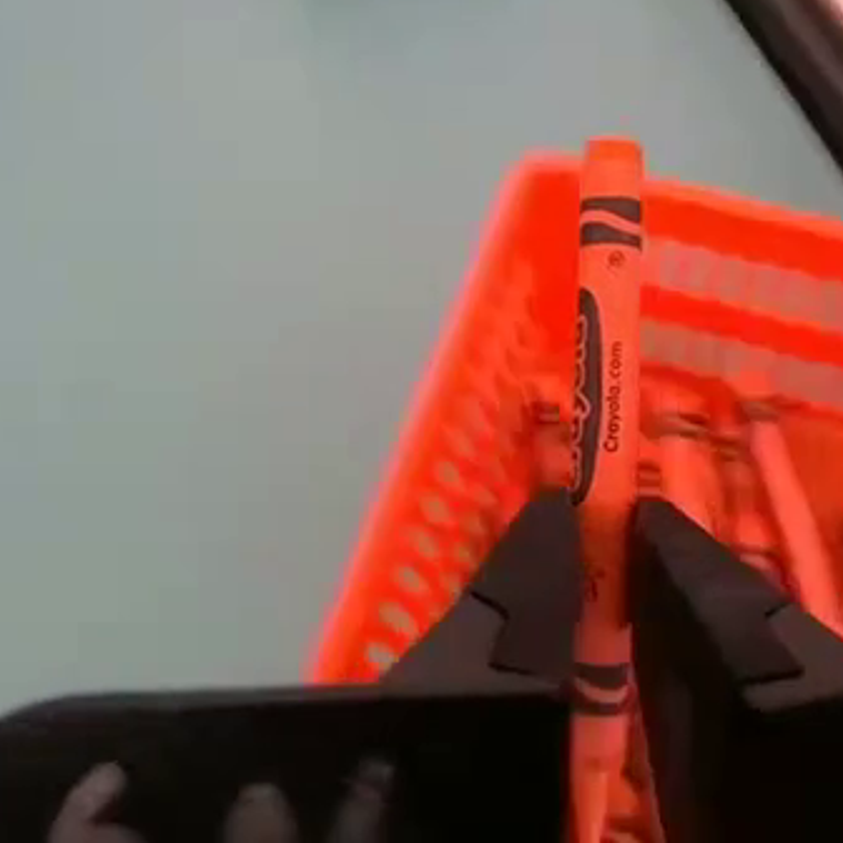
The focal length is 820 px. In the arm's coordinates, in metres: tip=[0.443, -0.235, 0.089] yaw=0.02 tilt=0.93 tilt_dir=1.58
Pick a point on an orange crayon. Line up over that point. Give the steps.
Orange crayon: at (605, 317)
Spot straight below the gripper: (609, 534)
Error right in the picture: about -0.003 m
Error up in the picture: about 0.018 m
Picture right, in the arm's axes = (cos(yaw), sin(yaw)) = (cos(0.02), sin(0.02)) = (1.000, 0.020)
Picture up, in the arm's axes = (-sin(yaw), cos(yaw)) = (-0.020, 1.000)
Move = error right * picture right + error up * picture up = -0.003 * (1.000, 0.020) + 0.018 * (-0.020, 1.000) = (-0.003, 0.018) m
New position = tip + move = (0.443, -0.235) + (-0.003, 0.018) = (0.440, -0.217) m
Length of the move = sqrt((-0.003)^2 + 0.018^2) = 0.018 m
Lined up already (within 0.02 m)? 0.018 < 0.02, so yes
